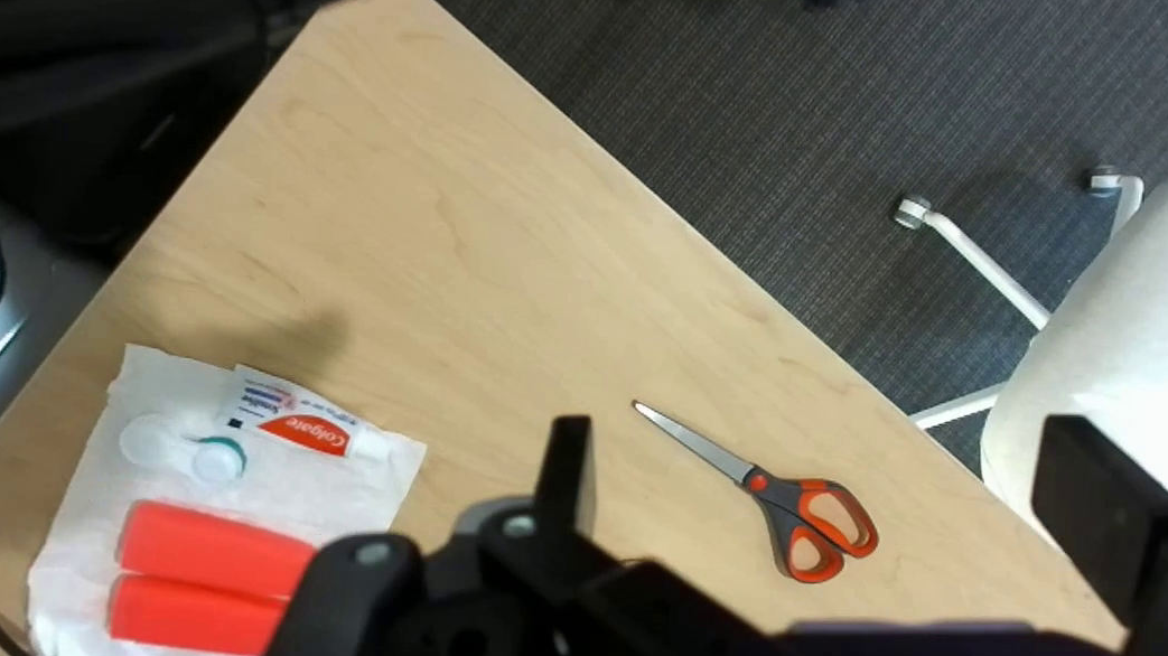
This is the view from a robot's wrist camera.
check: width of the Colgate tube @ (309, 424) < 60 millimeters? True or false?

True.

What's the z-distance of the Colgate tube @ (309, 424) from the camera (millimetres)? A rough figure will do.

489 millimeters.

